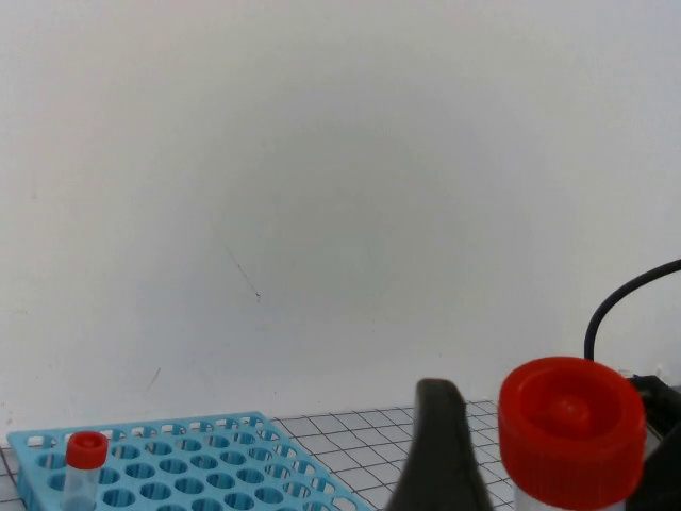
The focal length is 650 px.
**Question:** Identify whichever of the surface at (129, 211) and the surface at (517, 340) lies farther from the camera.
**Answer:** The surface at (517, 340).

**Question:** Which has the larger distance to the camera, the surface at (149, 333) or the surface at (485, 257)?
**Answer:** The surface at (485, 257).

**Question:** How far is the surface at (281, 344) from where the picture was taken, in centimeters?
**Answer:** 82.8cm.

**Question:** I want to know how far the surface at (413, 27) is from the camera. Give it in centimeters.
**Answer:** 79.7cm.

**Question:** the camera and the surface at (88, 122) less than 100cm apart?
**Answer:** Yes.

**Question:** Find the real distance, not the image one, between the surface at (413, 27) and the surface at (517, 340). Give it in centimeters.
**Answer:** 61.6cm.

